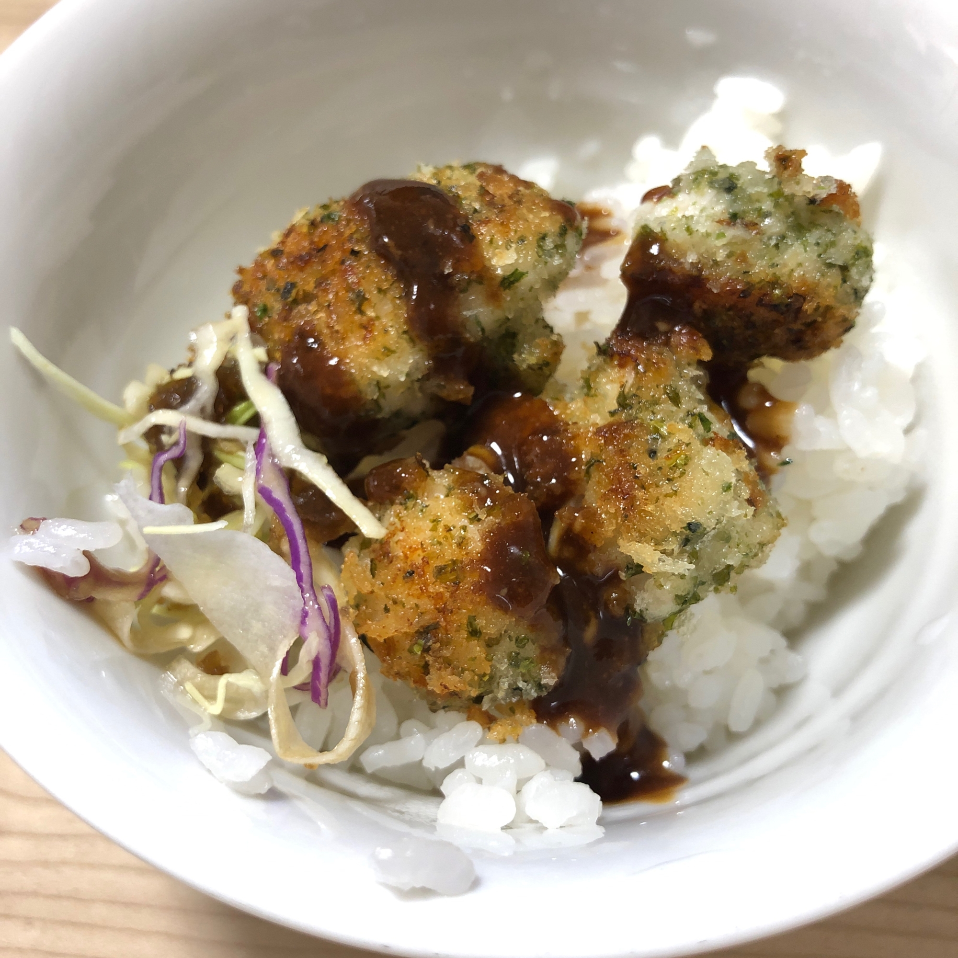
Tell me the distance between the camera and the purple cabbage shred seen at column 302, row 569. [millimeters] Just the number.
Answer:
157
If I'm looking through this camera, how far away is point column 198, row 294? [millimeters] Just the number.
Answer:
191
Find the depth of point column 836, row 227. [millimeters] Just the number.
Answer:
161
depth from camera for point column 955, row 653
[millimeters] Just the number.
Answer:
148
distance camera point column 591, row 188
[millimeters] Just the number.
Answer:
208
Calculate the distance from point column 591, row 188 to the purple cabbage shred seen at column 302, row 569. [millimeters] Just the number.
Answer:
87
